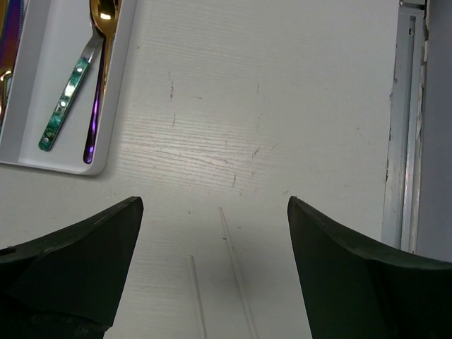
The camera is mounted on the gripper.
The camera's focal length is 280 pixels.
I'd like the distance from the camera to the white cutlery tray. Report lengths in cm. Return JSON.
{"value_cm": 33.2}
